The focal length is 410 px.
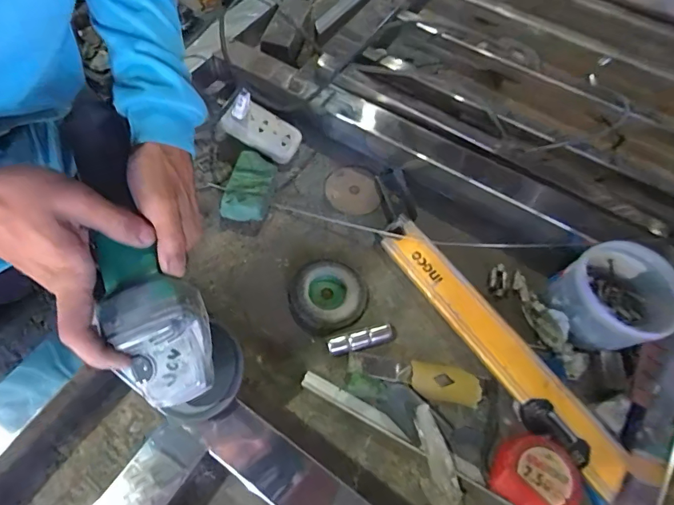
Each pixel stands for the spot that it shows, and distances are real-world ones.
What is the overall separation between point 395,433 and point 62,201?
0.39m

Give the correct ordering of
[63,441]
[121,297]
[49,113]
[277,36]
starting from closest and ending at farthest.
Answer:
[121,297], [49,113], [63,441], [277,36]

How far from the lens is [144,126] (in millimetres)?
317

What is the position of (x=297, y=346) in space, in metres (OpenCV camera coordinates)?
(-0.048, 0.113, 0.491)

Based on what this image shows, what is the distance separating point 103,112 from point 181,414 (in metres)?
0.28

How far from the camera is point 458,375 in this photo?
48.7 centimetres

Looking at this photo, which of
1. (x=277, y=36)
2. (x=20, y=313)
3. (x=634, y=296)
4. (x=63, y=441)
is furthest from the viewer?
(x=277, y=36)

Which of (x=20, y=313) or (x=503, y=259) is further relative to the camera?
(x=503, y=259)

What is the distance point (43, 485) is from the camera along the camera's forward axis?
0.39 m

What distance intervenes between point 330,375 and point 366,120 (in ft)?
1.22

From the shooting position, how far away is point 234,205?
21.34 inches

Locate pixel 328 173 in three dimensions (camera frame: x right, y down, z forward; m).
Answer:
(-0.014, -0.120, 0.625)

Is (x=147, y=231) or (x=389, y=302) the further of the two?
(x=389, y=302)

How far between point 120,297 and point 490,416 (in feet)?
1.33

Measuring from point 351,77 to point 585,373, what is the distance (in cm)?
51.0

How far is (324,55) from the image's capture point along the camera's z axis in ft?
2.12

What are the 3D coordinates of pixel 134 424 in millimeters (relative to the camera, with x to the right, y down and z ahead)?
(-218, 185, 425)

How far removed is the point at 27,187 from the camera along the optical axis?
243 mm

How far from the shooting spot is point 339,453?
0.45m

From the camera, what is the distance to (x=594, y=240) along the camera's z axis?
1.746ft

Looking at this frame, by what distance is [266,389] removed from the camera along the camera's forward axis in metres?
0.47

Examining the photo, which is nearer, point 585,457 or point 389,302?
point 585,457

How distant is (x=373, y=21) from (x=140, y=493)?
789 millimetres
